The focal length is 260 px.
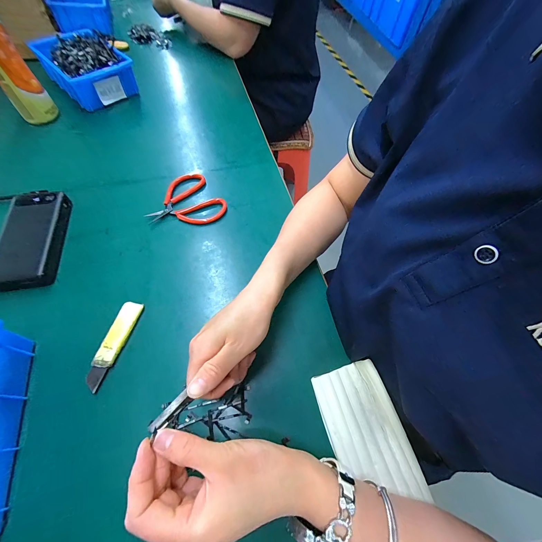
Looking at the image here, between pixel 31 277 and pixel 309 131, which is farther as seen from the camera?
pixel 309 131

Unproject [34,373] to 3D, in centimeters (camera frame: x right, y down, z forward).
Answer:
(-27.5, 11.9, 30.4)

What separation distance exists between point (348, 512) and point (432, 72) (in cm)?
34.2

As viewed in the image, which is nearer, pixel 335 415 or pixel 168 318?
pixel 335 415

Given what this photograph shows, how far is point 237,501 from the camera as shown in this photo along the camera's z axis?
0.18 metres

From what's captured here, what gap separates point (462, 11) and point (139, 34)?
95.4cm

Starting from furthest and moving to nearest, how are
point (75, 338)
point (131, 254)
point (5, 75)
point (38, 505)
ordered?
point (5, 75)
point (131, 254)
point (75, 338)
point (38, 505)

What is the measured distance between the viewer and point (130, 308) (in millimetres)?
339

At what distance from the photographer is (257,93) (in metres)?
0.84

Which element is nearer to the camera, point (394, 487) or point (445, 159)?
point (445, 159)

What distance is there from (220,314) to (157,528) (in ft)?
0.50

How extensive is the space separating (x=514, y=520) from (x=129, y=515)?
1.547 feet

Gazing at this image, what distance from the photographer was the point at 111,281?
0.37 meters

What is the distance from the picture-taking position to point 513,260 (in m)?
0.15

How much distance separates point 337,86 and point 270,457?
1.06 meters

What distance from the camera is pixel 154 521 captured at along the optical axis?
16.6 centimetres

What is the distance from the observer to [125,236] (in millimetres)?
409

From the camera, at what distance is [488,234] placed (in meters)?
0.16

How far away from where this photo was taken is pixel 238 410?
11.56 inches

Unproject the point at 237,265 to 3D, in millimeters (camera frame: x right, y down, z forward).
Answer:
(-50, -7, 389)

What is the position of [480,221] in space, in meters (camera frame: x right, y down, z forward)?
(0.129, -0.030, 0.161)

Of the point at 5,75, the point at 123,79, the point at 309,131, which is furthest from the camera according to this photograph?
the point at 309,131

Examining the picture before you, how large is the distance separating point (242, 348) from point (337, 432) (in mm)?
144
